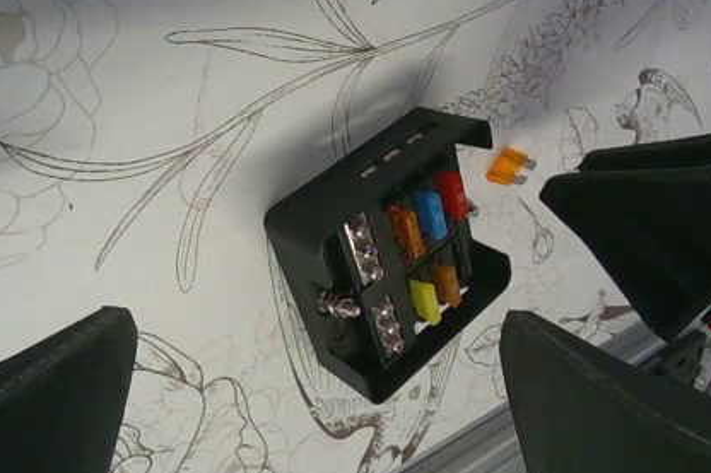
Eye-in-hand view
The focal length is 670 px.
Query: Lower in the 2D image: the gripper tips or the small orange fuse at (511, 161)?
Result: the gripper tips
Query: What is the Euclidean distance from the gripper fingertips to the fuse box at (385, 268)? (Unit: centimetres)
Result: approx. 11 centimetres
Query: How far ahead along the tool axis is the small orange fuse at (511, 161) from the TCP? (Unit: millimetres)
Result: approx. 154 millimetres
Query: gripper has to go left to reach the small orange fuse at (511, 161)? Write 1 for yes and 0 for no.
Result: 0
